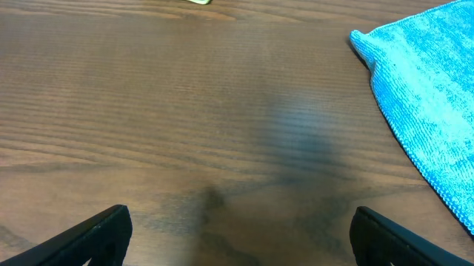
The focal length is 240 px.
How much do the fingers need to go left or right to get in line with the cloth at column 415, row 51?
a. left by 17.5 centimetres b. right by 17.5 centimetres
b
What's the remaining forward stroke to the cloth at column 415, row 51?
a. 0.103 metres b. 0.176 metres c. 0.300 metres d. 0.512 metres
b
